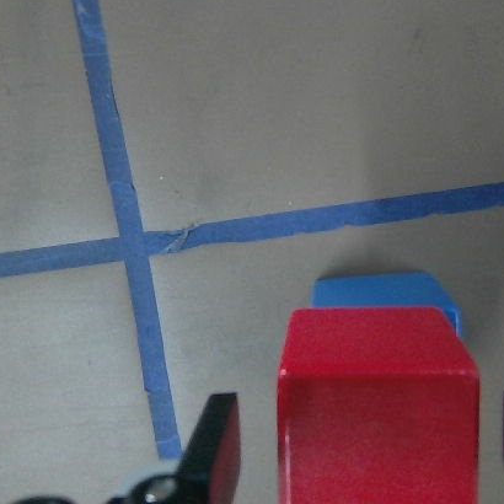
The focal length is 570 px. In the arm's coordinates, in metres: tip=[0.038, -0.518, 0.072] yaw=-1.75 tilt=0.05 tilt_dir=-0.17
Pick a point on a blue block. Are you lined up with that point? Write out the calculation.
Blue block: at (385, 289)
Spot straight below the gripper: (369, 414)
Offset right in the image ≈ 0.011 m
Offset up in the image ≈ 0.023 m
Image right, in the arm's axes = (cos(yaw), sin(yaw)) = (cos(-1.75), sin(-1.75)) = (-0.178, -0.984)
Image up, in the arm's axes = (-sin(yaw), cos(yaw)) = (0.984, -0.178)
Move = offset right × image right + offset up × image up = 0.011 × (-0.178, -0.984) + 0.023 × (0.984, -0.178) = (0.021, -0.015) m
New position = tip + move = (0.038, -0.518) + (0.021, -0.015) = (0.059, -0.533) m
Distance to move = √(0.021² + (-0.015)²) = 0.026 m
Lined up (within 0.02 m)? 0.026 ≥ 0.02, so no
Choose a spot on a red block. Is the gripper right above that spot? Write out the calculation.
Red block: at (378, 406)
Spot straight below the gripper: (369, 414)
Offset right in the image ≈ 0.001 m
Offset up in the image ≈ 0.010 m
Image right, in the arm's axes = (cos(yaw), sin(yaw)) = (cos(-1.75), sin(-1.75)) = (-0.178, -0.984)
Image up, in the arm's axes = (-sin(yaw), cos(yaw)) = (0.984, -0.178)
Move = offset right × image right + offset up × image up = 0.001 × (-0.178, -0.984) + 0.010 × (0.984, -0.178) = (0.010, -0.003) m
New position = tip + move = (0.038, -0.518) + (0.010, -0.003) = (0.048, -0.521) m
Distance to move = √(0.010² + (-0.003)²) = 0.010 m
Lined up (within 0.02 m)? 0.010 < 0.02, so yes
